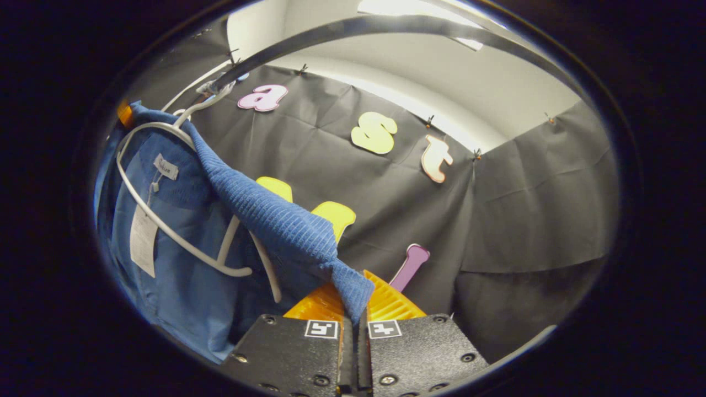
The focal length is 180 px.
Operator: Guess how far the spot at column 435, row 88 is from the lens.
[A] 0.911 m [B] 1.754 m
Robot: [B]
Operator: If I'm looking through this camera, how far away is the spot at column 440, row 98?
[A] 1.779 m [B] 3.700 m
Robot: [A]
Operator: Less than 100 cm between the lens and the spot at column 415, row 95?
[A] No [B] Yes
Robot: [A]
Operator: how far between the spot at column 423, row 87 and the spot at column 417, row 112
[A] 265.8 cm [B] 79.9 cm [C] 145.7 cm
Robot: [C]
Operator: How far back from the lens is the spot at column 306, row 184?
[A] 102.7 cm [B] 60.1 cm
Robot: [B]
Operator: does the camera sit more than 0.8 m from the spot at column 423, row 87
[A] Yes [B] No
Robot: [A]
